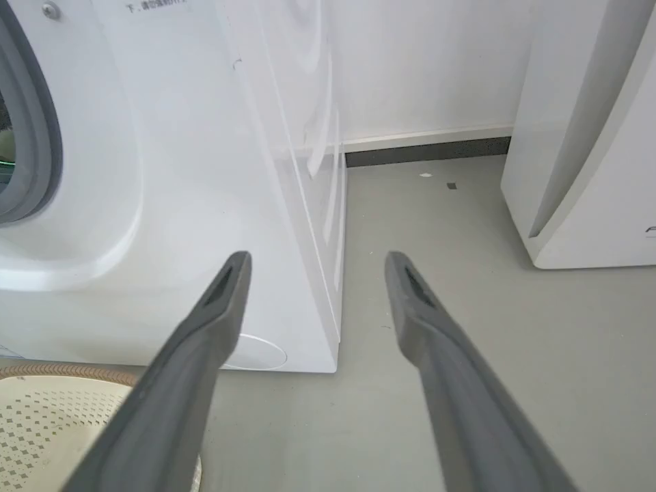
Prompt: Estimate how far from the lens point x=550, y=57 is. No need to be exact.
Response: That's 42 centimeters.

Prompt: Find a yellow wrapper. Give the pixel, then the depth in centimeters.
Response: The camera can't see the yellow wrapper from here.

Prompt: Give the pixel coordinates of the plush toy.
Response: I can't see the plush toy here.

